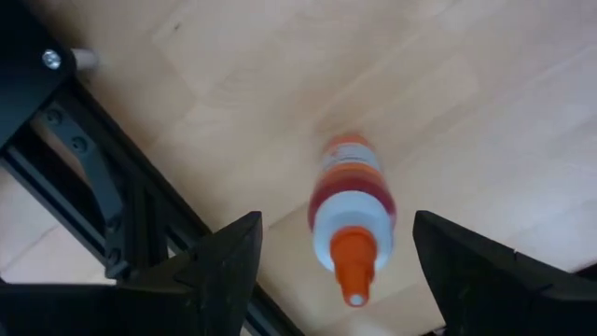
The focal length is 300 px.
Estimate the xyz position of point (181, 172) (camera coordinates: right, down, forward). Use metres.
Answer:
(-0.081, 0.001, 0.202)

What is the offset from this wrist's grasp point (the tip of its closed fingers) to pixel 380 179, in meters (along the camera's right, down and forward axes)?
(0.025, -0.015, 0.023)

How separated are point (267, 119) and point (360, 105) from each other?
6.0 centimetres

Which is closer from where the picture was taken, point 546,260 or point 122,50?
point 122,50

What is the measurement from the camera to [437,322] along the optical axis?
9.64 inches

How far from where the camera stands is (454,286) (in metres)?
0.076

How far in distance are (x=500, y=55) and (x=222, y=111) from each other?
0.176 metres

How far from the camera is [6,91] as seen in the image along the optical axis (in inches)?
6.47

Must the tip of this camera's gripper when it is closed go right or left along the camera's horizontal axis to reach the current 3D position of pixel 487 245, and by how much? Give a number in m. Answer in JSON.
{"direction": "right", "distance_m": 0.035}

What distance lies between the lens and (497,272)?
6.1 centimetres

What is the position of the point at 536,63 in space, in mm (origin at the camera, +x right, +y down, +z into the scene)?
(146, -66, 185)

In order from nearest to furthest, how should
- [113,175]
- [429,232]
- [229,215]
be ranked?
1. [429,232]
2. [113,175]
3. [229,215]

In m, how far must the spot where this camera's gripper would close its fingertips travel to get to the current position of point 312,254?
0.121

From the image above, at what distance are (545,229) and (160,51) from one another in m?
0.292

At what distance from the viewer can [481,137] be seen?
0.199 m

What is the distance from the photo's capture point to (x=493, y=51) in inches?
7.18

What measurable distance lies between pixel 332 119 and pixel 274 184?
58mm

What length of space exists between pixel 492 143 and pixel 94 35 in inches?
10.20

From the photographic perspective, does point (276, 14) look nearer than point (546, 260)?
Yes

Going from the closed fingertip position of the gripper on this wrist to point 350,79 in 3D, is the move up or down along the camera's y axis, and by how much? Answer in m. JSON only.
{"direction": "up", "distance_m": 0.075}

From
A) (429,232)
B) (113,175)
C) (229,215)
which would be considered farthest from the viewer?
(229,215)

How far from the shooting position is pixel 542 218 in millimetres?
218

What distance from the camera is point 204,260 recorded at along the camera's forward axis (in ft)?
0.229

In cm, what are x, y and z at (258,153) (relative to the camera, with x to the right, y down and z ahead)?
(-2.8, -1.1, 19.9)

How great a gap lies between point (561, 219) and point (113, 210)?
0.299 m

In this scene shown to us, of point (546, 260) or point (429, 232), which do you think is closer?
point (429, 232)

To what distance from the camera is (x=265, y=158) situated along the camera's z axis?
20.0 centimetres
